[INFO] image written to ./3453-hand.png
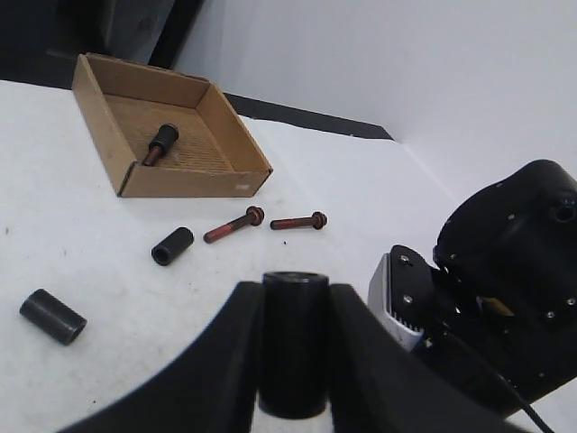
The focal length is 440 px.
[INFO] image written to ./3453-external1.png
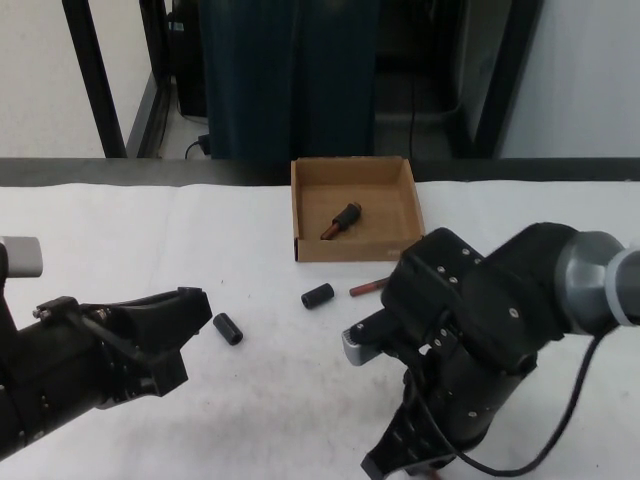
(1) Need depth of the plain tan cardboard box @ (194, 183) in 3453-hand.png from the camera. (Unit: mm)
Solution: 407
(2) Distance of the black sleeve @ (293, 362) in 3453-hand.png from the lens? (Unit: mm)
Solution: 106
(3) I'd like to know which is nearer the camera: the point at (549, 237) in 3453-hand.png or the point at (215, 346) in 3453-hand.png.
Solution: point at (215, 346) in 3453-hand.png
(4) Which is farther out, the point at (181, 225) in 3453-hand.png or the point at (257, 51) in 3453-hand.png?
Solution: point at (257, 51) in 3453-hand.png
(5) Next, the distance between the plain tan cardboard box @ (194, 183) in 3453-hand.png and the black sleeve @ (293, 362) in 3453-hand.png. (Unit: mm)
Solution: 318
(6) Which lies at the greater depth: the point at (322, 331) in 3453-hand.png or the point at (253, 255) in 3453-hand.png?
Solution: point at (253, 255) in 3453-hand.png
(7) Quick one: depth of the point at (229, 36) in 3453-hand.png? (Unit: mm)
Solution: 1288
